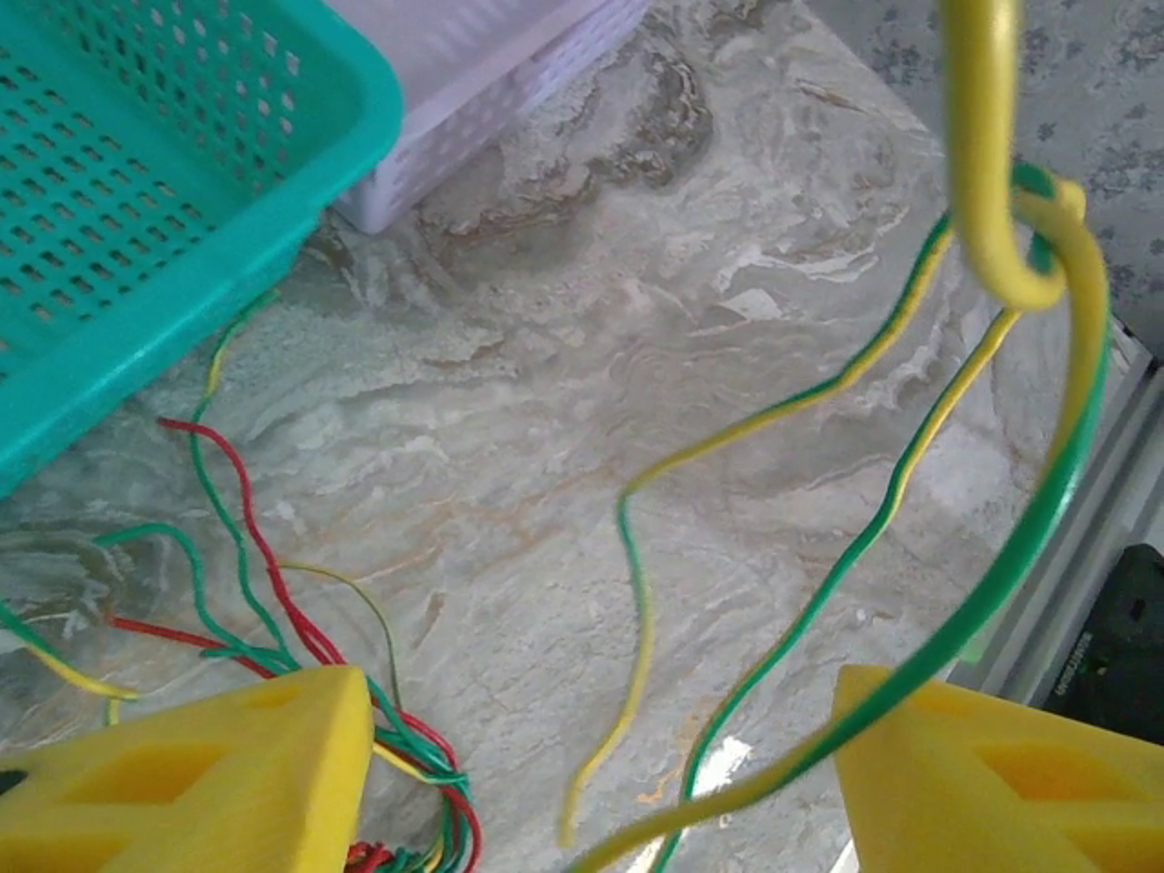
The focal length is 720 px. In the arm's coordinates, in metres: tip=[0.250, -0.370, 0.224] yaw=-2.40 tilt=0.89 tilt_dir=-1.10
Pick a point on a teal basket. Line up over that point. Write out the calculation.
Teal basket: pixel (184, 135)
Going straight down, the gripper lands at: (438, 728)
Error right in the image ≈ -0.130 m
Error up in the image ≈ 0.234 m
Image right, in the arm's axes = (cos(yaw), sin(yaw)) = (cos(-2.40), sin(-2.40)) = (-0.737, -0.675)
Image up, in the arm's axes = (-sin(yaw), cos(yaw)) = (0.675, -0.737)
Move = error right * image right + error up * image up = -0.130 * (-0.737, -0.675) + 0.234 * (0.675, -0.737) = (0.254, -0.085) m
New position = tip + move = (0.250, -0.370) + (0.254, -0.085) = (0.504, -0.455) m
Distance to move = sqrt(0.254^2 + (-0.085)^2) = 0.268 m
Already lined up (within 0.02 m)? 0.268 >= 0.02, so no
